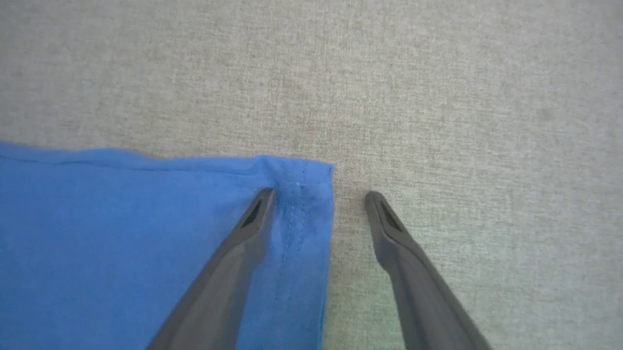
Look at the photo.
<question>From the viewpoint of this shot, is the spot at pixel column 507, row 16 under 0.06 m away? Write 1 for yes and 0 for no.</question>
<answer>0</answer>
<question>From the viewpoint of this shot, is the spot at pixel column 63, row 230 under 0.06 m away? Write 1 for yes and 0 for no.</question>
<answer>0</answer>
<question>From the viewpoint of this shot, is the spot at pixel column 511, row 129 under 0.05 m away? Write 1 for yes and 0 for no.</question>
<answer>0</answer>
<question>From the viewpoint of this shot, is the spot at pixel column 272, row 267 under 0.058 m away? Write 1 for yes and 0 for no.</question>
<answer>0</answer>
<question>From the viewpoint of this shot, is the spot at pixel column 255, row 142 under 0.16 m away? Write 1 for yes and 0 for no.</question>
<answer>1</answer>
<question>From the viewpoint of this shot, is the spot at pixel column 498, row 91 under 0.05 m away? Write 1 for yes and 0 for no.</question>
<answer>0</answer>
